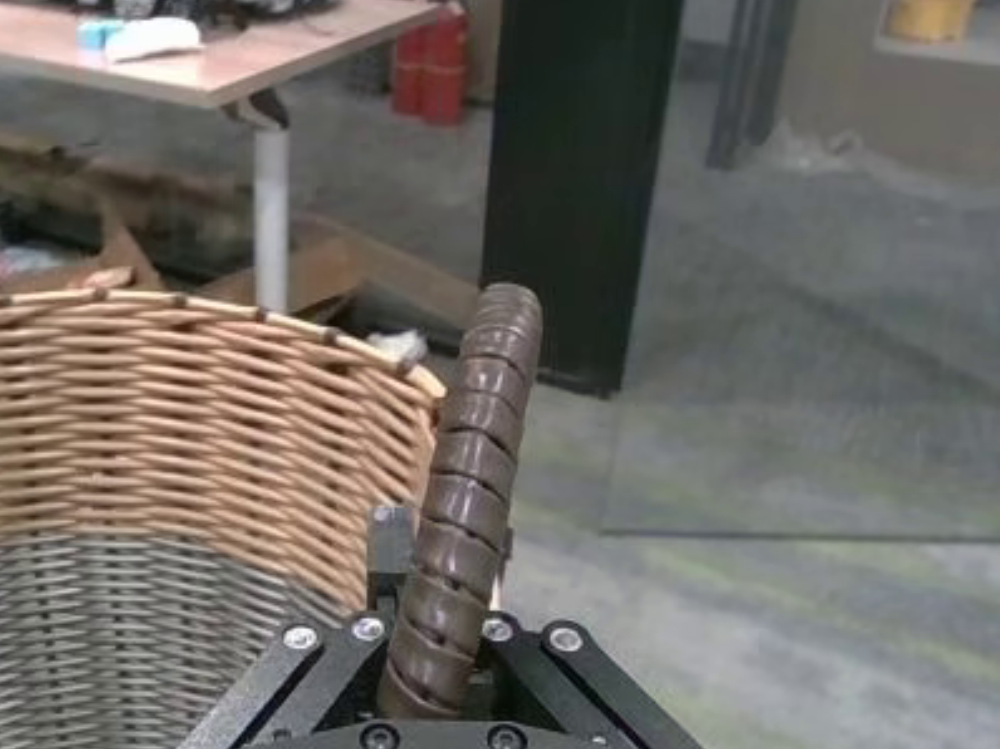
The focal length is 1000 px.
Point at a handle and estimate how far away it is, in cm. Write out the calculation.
Location: (461, 544)
Edge pixels: (425, 494), (506, 513)
Apparent span = √((506 - 425)² + (513 - 494)²) = 83 px
True span ≈ 1.2 cm
Distance from the camera = focal length · true span / apparent span = 1000 · 1.2 / 83 = 14.5 cm
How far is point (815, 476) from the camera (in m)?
1.536
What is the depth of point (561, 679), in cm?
13.5
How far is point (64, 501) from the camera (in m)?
0.434
